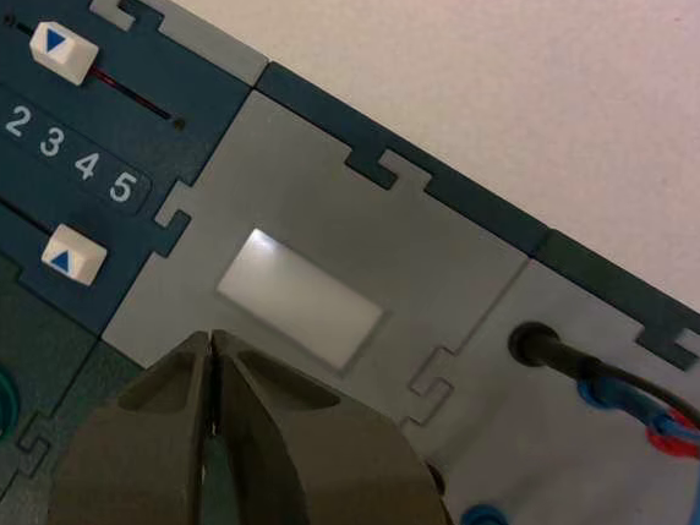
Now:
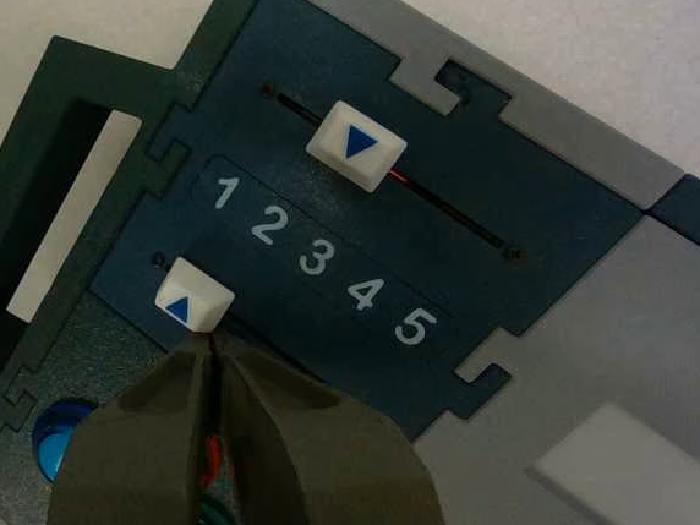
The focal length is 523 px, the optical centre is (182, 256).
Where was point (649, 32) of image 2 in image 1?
[325, 14]
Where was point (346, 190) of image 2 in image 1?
[67, 88]
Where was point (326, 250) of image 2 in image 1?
[58, 135]
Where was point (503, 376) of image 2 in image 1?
[186, 218]
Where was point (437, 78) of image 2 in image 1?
[119, 6]
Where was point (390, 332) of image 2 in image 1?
[107, 193]
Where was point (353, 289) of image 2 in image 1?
[78, 163]
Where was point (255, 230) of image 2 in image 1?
[8, 126]
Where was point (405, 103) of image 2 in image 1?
[100, 24]
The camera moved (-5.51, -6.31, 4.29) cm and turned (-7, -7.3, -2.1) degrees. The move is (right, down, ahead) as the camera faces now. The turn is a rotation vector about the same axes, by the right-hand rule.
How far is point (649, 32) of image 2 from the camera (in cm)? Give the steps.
Same point in image 1: (325, 14)
Lens distortion: small
Without the rotation = (325, 14) rotated by (7, 7.3, 2.1) degrees = (424, -75)
Disparity in x = 424 - 649 = -225 px
Pixels from centre = 424 - 182 = 242 px
Depth = (focal length * move right - pixels from centre * move ahead) / disparity = (523 * (-5.51) - 242 * 4.29) / (-225) = (-2881.73 - 1038.18) / (-225) = -3919.91 / (-225) = 17.4 cm
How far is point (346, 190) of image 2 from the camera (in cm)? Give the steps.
Same point in image 1: (67, 88)
Lens distortion: small
Without the rotation = (67, 88) rotated by (7, 7.3, 2.1) degrees = (139, 15)
Disparity in x = 139 - 346 = -207 px
Pixels from centre = 139 - 182 = -43 px
Depth = (focal length * move right - pixels from centre * move ahead) / disparity = (523 * (-5.51) - (-43) * 4.29) / (-207) = (-2881.73 - (-184.47)) / (-207) = -2697.26 / (-207) = 13.0 cm
